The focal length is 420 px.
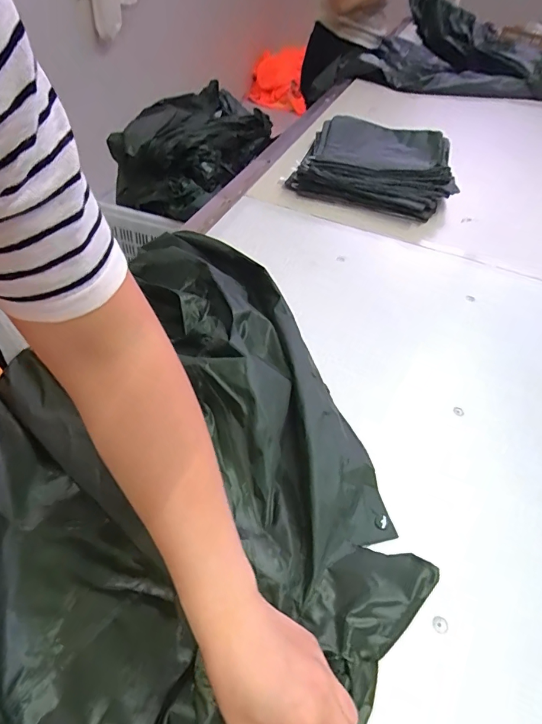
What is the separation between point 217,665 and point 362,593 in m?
0.133

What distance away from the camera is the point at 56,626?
336 mm

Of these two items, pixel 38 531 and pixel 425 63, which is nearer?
pixel 38 531

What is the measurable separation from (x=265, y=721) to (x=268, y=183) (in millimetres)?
850

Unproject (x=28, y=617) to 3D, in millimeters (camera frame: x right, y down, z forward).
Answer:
(-195, 204, 337)

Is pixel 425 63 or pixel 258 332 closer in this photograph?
pixel 258 332

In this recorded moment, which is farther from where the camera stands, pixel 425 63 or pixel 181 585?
pixel 425 63

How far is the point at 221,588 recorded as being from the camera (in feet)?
0.881

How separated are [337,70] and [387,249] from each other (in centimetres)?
111.9

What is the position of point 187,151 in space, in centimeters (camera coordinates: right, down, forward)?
(-29.7, -75.2, 150.0)

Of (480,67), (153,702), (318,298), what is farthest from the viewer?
(480,67)

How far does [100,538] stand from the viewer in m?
0.381

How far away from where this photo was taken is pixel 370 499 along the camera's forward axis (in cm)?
42.8

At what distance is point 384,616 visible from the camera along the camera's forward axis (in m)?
0.337

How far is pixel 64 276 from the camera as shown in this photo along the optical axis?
239mm

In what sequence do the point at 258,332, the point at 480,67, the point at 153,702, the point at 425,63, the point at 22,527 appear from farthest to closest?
the point at 425,63, the point at 480,67, the point at 258,332, the point at 22,527, the point at 153,702

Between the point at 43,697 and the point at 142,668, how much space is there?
70 mm

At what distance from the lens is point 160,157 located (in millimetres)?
1503

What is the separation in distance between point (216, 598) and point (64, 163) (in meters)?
0.270

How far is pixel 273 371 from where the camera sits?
0.471 metres

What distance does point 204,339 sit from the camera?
1.616 ft

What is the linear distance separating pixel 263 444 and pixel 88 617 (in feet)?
0.671

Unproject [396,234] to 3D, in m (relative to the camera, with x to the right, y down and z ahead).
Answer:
(0.240, -0.243, 0.800)
